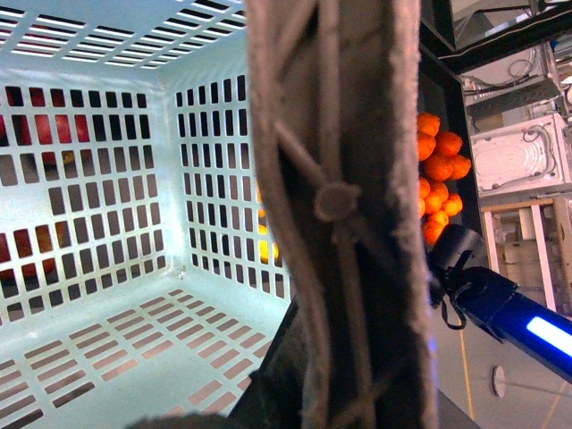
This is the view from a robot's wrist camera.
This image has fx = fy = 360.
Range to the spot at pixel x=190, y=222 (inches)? 13.8
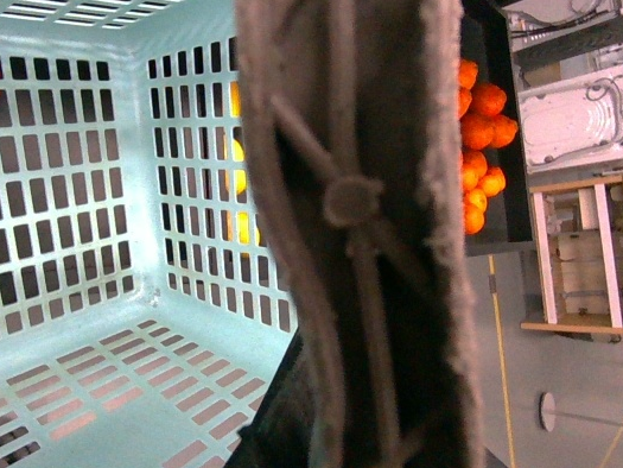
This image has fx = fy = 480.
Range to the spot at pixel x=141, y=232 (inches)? 13.5
